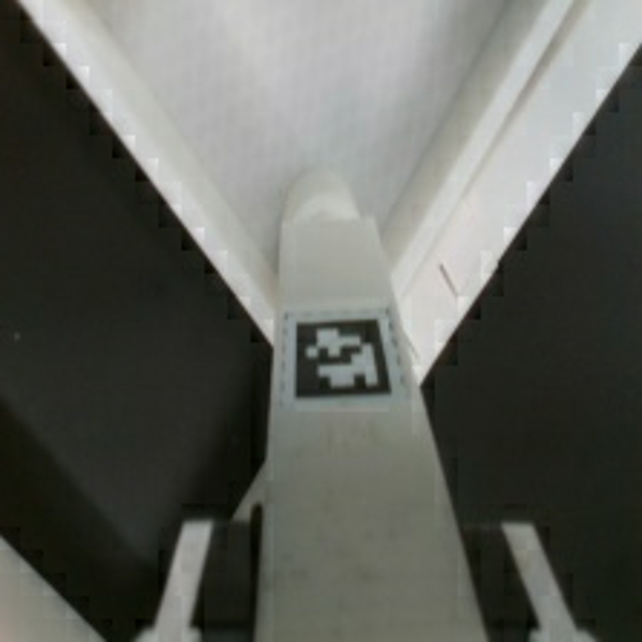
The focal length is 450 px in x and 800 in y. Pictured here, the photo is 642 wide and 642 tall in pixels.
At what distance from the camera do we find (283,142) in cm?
17.9

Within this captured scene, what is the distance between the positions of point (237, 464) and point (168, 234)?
0.067 m

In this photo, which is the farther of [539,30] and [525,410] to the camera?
[525,410]

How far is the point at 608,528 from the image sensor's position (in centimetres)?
24.5

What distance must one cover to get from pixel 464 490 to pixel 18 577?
0.209m

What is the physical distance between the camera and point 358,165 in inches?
7.25

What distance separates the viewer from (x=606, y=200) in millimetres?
202

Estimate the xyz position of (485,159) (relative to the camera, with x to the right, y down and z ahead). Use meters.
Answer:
(0.059, -0.033, 0.163)

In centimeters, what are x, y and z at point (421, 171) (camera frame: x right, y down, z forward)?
(4.0, -3.4, 18.2)

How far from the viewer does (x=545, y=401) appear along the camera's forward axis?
0.222 metres

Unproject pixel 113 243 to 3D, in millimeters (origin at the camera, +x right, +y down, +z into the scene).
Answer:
(-83, -18, 183)

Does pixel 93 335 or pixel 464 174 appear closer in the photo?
pixel 464 174

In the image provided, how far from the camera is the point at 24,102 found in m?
0.169

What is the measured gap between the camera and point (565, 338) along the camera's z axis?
21.5 cm

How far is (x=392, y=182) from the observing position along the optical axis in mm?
187

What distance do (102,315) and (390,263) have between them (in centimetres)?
11.9

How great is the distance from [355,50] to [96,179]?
0.342ft

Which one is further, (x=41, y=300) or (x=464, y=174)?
(x=41, y=300)

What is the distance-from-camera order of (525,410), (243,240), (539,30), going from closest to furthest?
(539,30) < (243,240) < (525,410)

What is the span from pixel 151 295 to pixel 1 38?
7.3 cm

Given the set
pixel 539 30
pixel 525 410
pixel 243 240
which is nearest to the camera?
pixel 539 30

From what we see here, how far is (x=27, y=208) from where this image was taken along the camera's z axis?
0.581 feet

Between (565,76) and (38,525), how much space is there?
0.790ft
